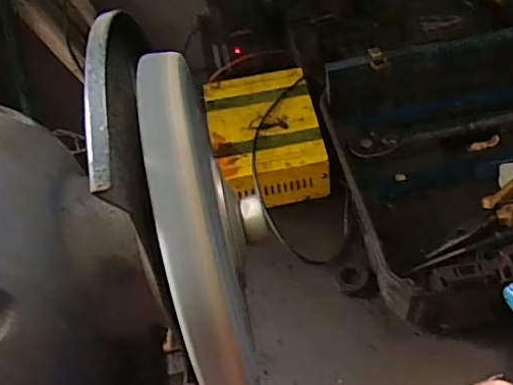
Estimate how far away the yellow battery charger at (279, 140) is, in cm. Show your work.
Edge pixels: (253, 75), (277, 206)
Physical size: about 17.2 cm
Apparent size = sqrt((277 - 253)^2 + (206 - 75)^2) = 133 px
Focal length: about 570 px
Distance = focal length * physical size / apparent size = 570 * 17.2 / 133 = 73.7 cm
